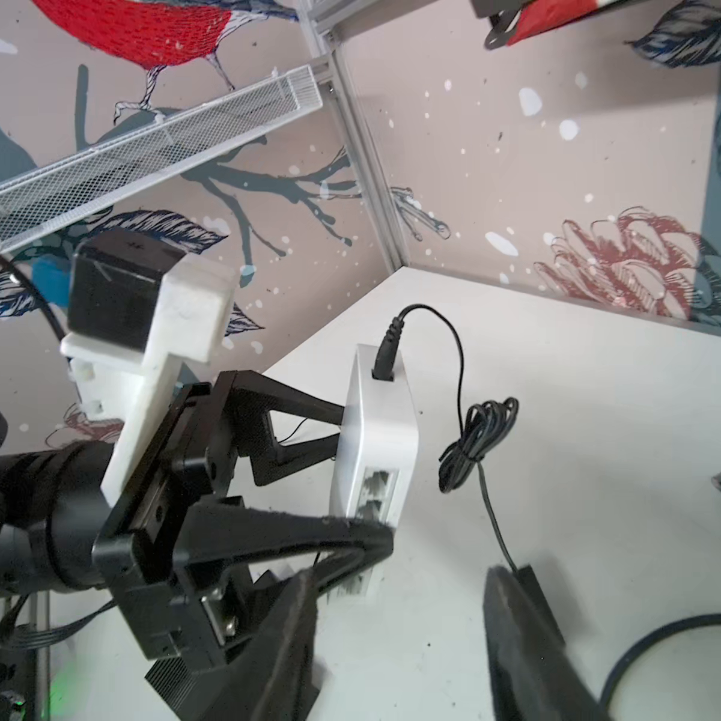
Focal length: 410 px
How far ahead of the fingertips is the black plug @ (384, 361), measured along the gripper's pointing direction? Reply in plain English.
3.7 in along the approach axis.
How do I reposition the tool tip sideways and up or down so it's aimed at the black plug @ (384, 361)? Reply in plain English.
Approximately 0.2 in left and 0.2 in up.
